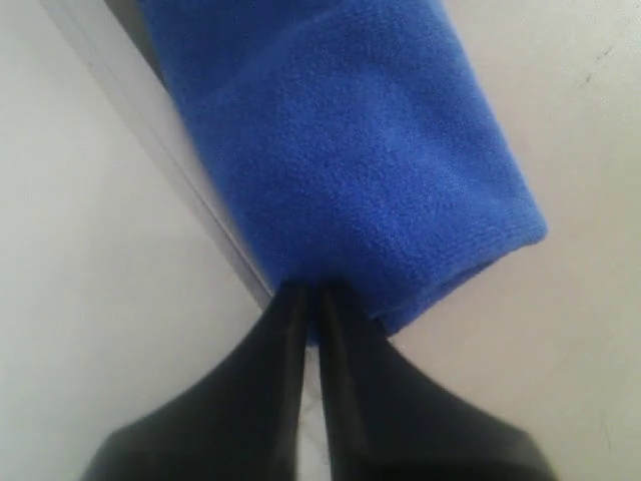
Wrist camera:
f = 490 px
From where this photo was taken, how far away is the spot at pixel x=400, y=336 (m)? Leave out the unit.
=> 0.155
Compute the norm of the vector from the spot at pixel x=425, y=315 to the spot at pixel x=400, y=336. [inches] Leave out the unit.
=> 0.4
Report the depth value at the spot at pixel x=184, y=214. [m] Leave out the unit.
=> 0.145
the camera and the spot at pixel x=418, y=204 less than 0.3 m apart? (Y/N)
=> Y
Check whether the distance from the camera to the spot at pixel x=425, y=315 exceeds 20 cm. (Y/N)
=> N
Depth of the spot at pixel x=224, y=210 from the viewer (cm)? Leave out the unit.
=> 14.8
